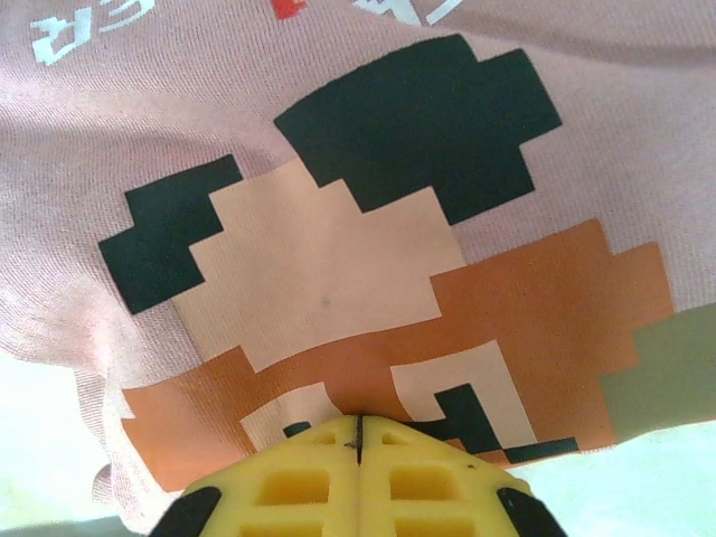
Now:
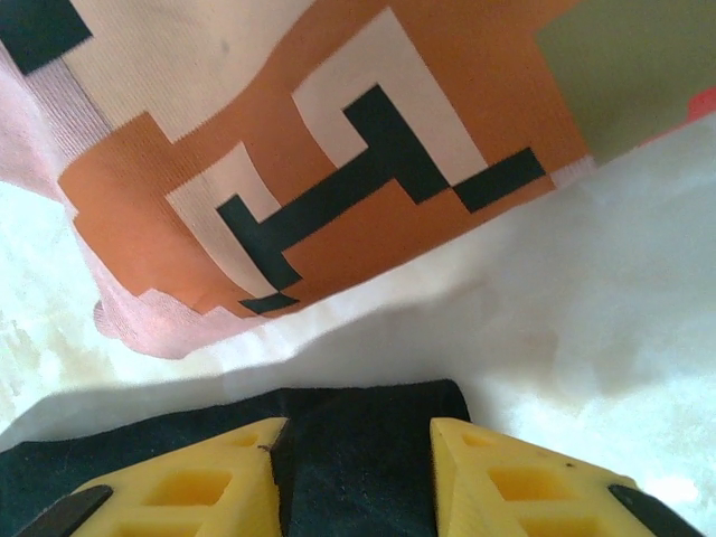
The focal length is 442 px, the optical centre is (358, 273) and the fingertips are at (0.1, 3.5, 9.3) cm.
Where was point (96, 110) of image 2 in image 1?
[194, 345]
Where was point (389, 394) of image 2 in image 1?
out of view
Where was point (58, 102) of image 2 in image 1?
[159, 337]
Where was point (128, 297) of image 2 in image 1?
[153, 487]
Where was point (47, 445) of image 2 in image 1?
out of view
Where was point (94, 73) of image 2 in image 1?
[199, 313]
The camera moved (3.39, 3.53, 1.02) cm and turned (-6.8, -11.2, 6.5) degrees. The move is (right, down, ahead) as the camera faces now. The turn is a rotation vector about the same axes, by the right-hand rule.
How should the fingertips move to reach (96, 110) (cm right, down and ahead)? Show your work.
In image 1: (194, 345)
Lens distortion: small
Corrected for the turn = (194, 345) rotated by (6.8, 11.2, -6.5) degrees = (294, 302)
Shift in x = 294 - 96 = 198 px
Pixels from centre = 294 - 358 = -64 px
Depth = (focal length * move right - pixels from centre * move ahead) / shift = (442 * 3.39 - (-64) * 1.02) / 198 = (1498.38 - (-65.28)) / 198 = 1563.66 / 198 = 7.9 cm
Right of the camera = (x - centre x) * depth / focal length = (96 - 358) * 7.9 / 442 = -4.7 cm
Down from the camera = (y - centre y) * depth / focal length = (110 - 273) * 7.9 / 442 = -2.9 cm
Offset = (right, down, depth) - fingertips = (-4.7, -2.9, 7.9) - (0.1, 3.5, 9.3) = (-4.8, -6.4, -1.4) cm
Between the fingers? no
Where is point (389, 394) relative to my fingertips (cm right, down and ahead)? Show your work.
In image 1: out of view, so can't triangulate
Depth: about 11.1 cm
Right of the camera = (x - centre x) * depth / focal length = (389 - 358) * 11.1 / 442 = 0.8 cm
Down from the camera = (y - centre y) * depth / focal length = (394 - 273) * 11.1 / 442 = 3.0 cm
Offset = (right, down, depth) - fingertips = (0.8, 3.0, 11.1) - (0.1, 3.5, 9.3) = (0.7, -0.5, 1.8) cm
Between the fingers? no
